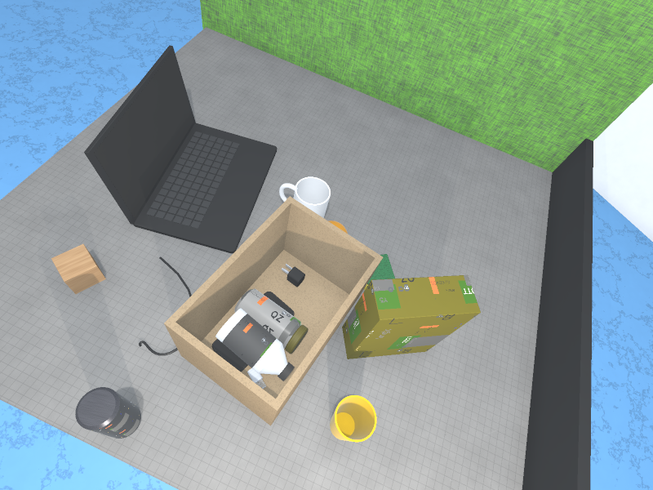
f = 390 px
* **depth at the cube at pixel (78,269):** 27 in
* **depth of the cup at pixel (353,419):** 27 in
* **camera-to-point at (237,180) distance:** 35 in
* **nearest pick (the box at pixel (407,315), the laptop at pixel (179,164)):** The box
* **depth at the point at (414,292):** 23 in
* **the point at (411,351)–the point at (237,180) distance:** 21 in
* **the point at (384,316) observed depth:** 22 in
